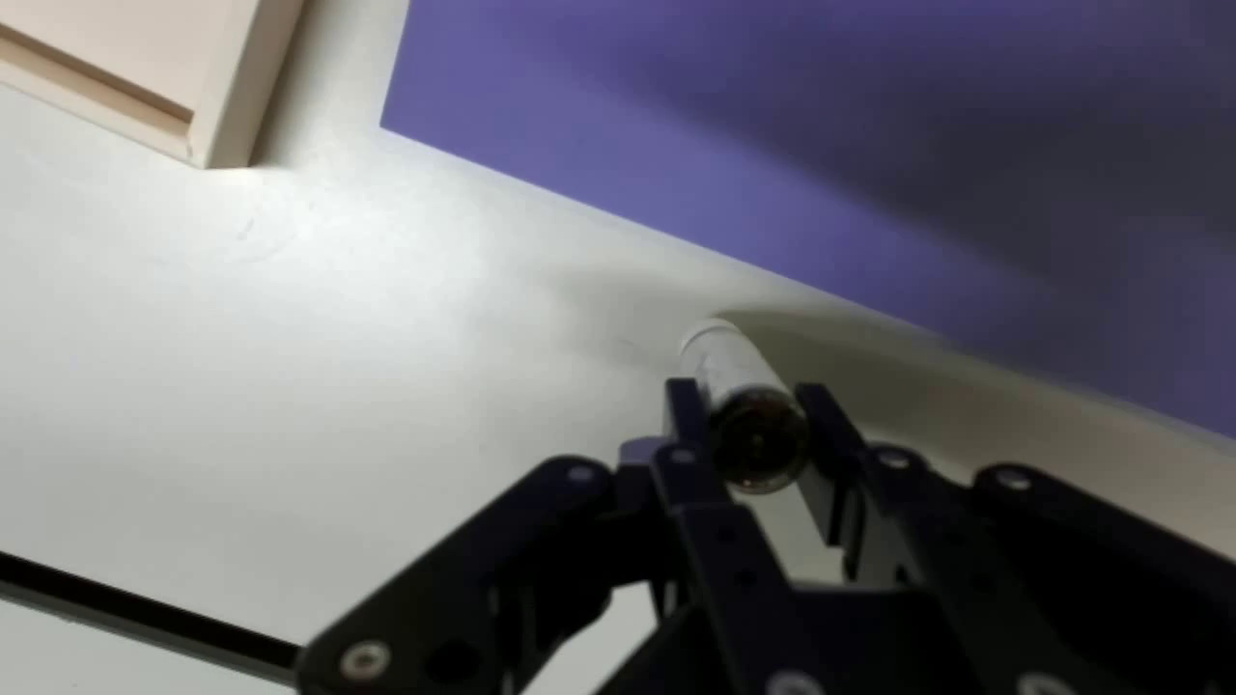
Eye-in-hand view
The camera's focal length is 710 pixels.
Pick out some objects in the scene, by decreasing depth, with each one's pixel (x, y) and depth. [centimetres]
purple paper sheet: [1047, 186]; 22.9 cm
light wooden tray: [190, 81]; 20.7 cm

